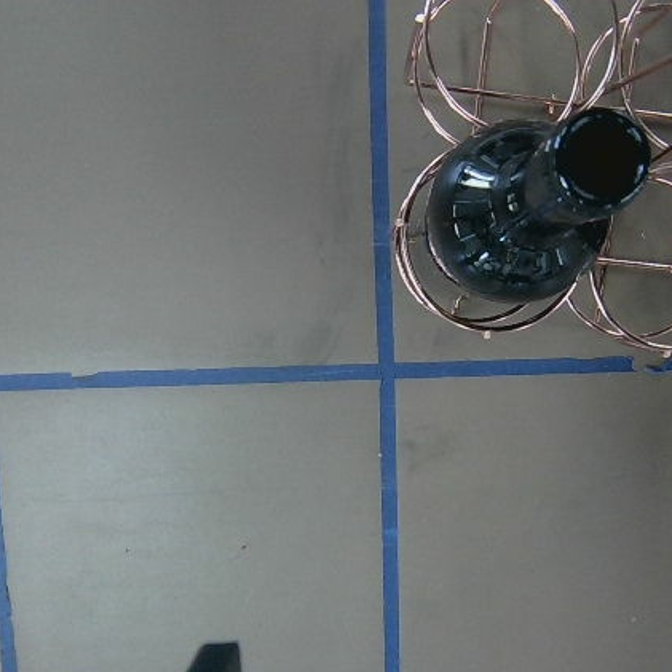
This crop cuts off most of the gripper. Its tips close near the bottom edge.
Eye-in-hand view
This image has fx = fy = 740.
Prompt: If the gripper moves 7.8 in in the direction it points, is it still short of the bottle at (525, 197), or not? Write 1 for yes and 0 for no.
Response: 0

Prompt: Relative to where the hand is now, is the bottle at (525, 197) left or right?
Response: right

